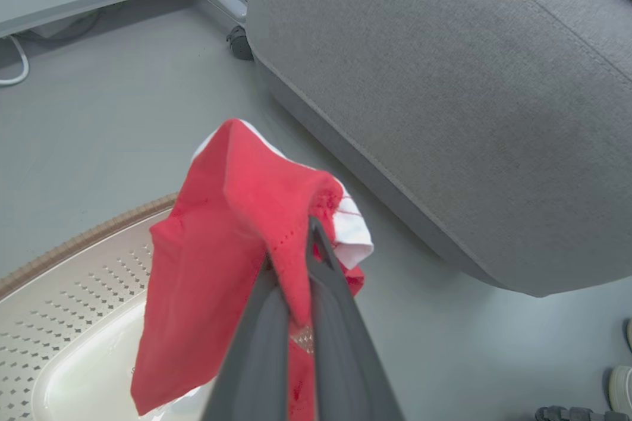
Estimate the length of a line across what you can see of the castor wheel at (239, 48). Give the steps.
Physical span ≈ 5.9 cm
Endpoints: (233, 29), (243, 59)
Apparent span = √((243 - 233)² + (59 - 29)²) = 32 px
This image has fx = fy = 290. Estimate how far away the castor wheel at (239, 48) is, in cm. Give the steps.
Depth = focal length · physical span / apparent span = 290 · 5.9 / 32 = 53.5 cm
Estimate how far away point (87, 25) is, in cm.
52.2
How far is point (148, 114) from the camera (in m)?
0.476
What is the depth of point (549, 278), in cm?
30.8
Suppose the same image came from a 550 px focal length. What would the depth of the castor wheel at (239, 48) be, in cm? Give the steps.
Depth = focal length · physical span / apparent span = 550 · 5.9 / 32 = 101.4 cm
